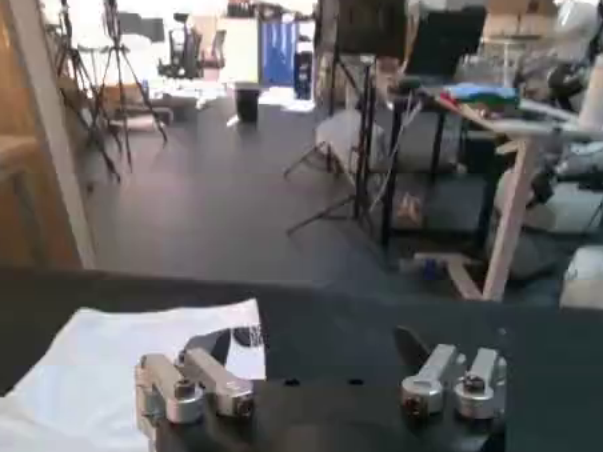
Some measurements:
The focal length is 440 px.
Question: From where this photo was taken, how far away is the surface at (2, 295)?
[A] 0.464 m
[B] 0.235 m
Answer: [A]

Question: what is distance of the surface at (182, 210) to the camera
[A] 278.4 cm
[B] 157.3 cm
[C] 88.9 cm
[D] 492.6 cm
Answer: [A]

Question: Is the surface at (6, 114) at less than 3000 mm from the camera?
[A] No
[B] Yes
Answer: [B]

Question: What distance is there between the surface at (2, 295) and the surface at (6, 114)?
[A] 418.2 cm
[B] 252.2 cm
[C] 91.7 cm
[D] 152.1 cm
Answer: [C]

